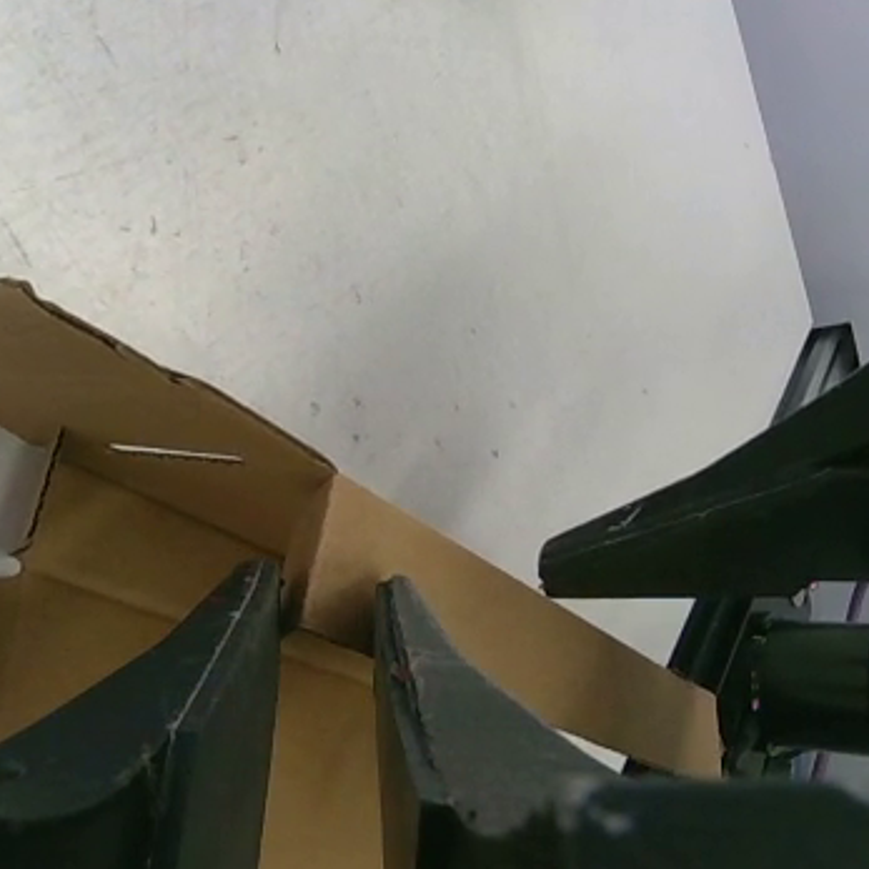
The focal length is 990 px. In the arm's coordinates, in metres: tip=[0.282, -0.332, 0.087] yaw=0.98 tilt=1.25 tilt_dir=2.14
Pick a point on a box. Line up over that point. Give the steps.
Box: at (174, 482)
Going straight down, the gripper lands at: (322, 592)
Offset right in the image ≈ 0.009 m, ignoring height (the point only appears left of the landing spot because of the viewpoint)
Offset up in the image ≈ 0.023 m
Image right, in the arm's axes = (cos(yaw), sin(yaw)) = (cos(0.98), sin(0.98)) = (0.557, 0.830)
Image up, in the arm's axes = (-sin(yaw), cos(yaw)) = (-0.830, 0.557)
Move = offset right · image right + offset up · image up = 0.009 · (0.557, 0.830) + 0.023 · (-0.830, 0.557) = (-0.014, 0.020) m
Goal = tip + move = (0.282, -0.332) + (-0.014, 0.020) = (0.268, -0.312) m
Length of the move = √((-0.014)² + 0.020²) = 0.024 m
Lined up to begin with (within 0.02 m)? 0.024 ≥ 0.02, so no
